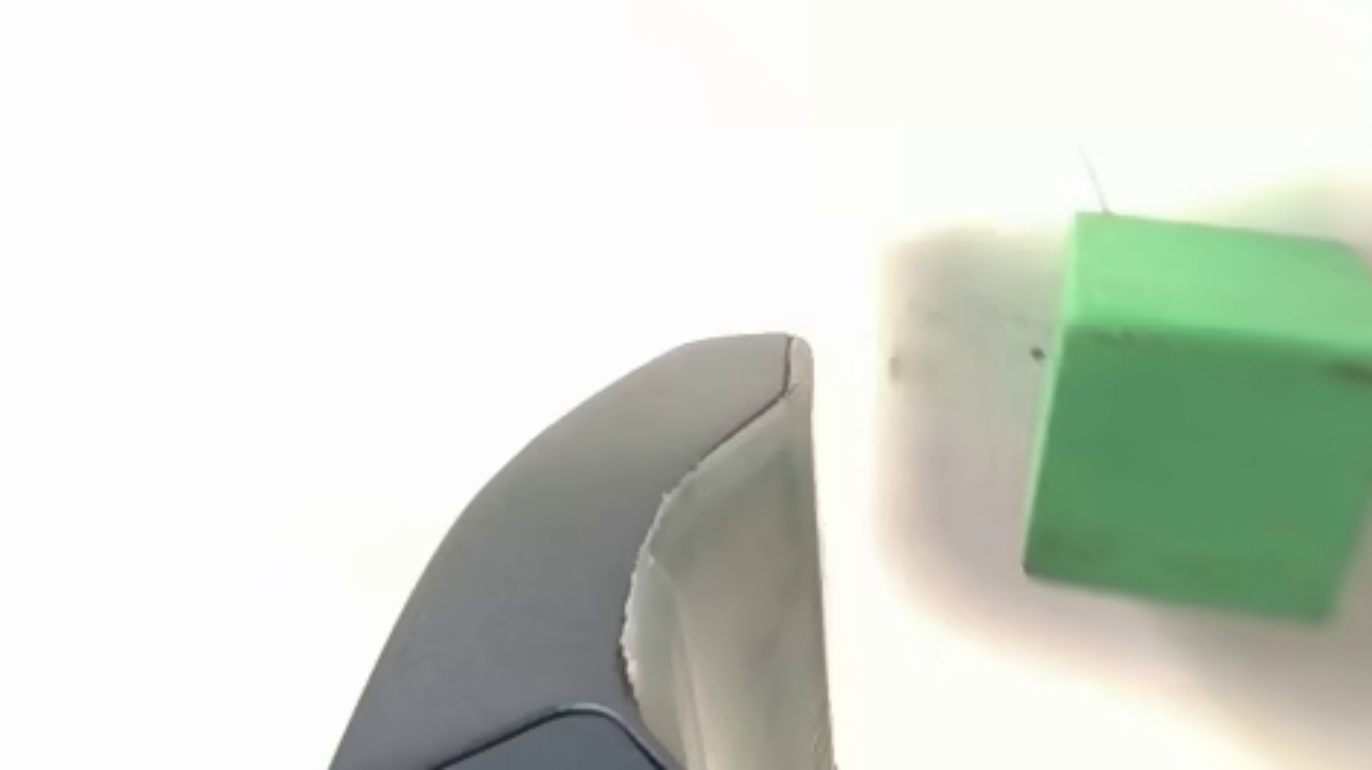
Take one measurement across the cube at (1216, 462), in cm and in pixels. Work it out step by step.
Physical size ~ 5.2 cm
Edges: (1192, 602), (1257, 232)
Size in the image = sqrt((1257 - 1192)**2 + (602 - 232)**2) = 376 px
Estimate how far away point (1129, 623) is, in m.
0.198
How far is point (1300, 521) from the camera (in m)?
0.141
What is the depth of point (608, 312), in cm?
19.2
